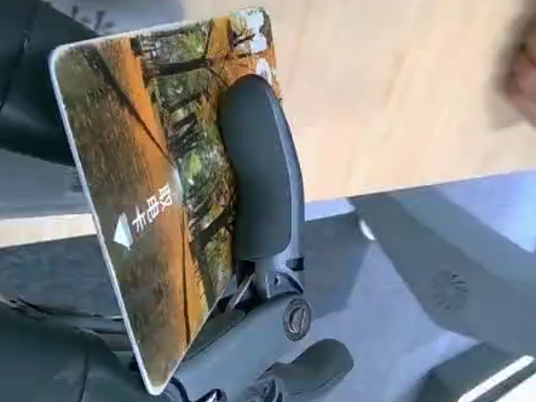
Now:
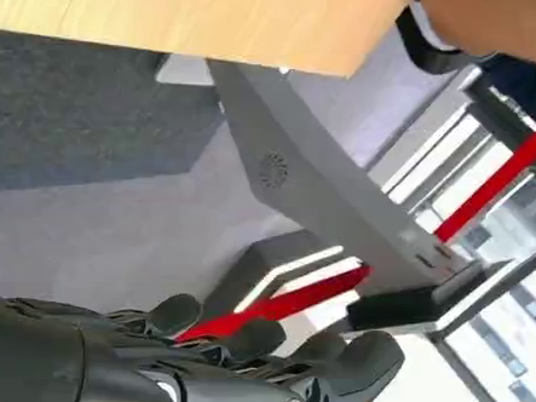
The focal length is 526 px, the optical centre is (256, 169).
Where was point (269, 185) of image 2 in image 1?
[447, 307]
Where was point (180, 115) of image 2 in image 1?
[324, 250]
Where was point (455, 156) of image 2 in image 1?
out of view
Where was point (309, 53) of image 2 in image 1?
[502, 155]
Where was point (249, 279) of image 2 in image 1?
out of view
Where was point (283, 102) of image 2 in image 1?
[437, 211]
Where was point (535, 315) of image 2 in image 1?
out of view
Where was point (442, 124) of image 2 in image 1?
out of view
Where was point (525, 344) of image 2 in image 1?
out of view
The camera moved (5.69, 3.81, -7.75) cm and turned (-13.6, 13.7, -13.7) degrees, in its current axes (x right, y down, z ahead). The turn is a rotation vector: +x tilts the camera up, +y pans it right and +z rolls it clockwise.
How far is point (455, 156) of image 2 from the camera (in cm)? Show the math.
In image 1: out of view, so can't triangulate
Depth: about 338.3 cm
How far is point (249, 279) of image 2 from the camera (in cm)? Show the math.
In image 1: out of view, so can't triangulate
Depth: about 347.7 cm
